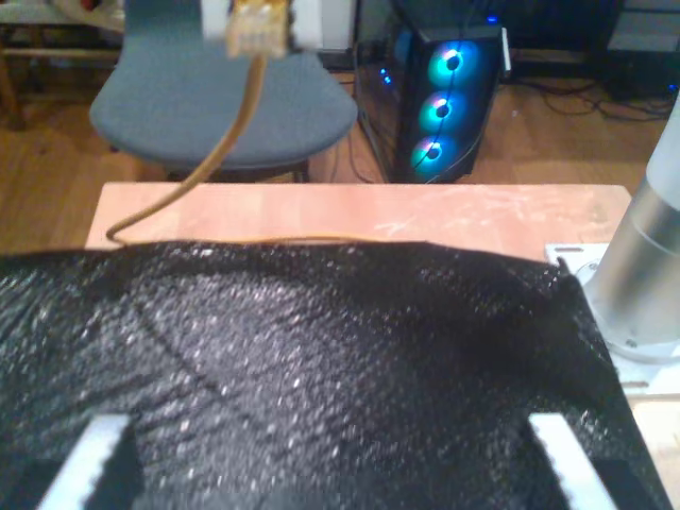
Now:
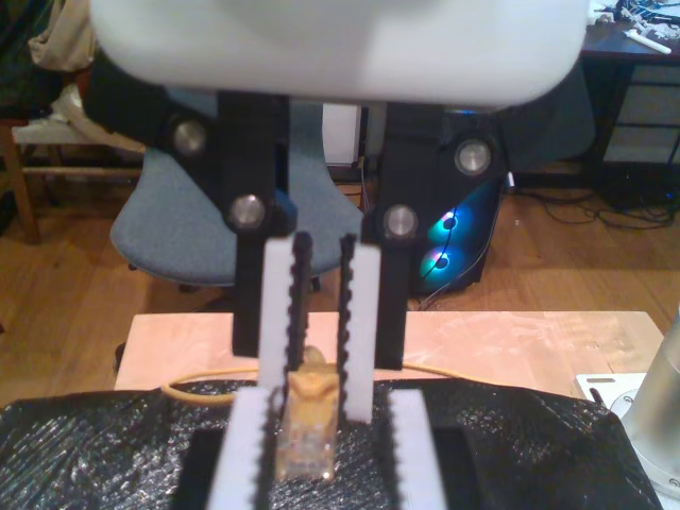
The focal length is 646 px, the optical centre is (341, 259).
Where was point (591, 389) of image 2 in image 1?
[558, 257]
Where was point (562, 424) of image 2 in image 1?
[520, 284]
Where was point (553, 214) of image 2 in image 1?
[551, 104]
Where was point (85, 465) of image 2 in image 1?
[46, 316]
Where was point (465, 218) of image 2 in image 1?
[459, 105]
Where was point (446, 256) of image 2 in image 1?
[438, 146]
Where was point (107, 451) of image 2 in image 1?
[68, 302]
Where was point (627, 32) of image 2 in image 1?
out of view
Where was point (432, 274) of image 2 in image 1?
[423, 165]
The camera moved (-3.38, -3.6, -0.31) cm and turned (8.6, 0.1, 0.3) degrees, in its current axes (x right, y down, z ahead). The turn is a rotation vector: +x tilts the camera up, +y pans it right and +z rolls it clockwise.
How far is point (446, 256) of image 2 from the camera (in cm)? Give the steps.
In image 1: (438, 146)
Lens distortion: small
With the camera's turn undone = (438, 146) rotated by (-8.6, -0.1, -0.3) degrees = (435, 244)
Disparity in y = 244 − 256 = -12 px
Pixels from centre = 244 − 259 = -15 px
Depth = (focal length × move down − pixels from centre × move ahead) / disparity = (646 × (-3.6) − (-15) × (-0.31)) / (-12) = (-2325.6 − 4.65) / (-12) = -2330.25 / (-12) = 194.2 cm
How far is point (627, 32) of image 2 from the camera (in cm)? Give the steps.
In image 1: out of view, so can't triangulate
Depth by eye ≈ 179.4 cm
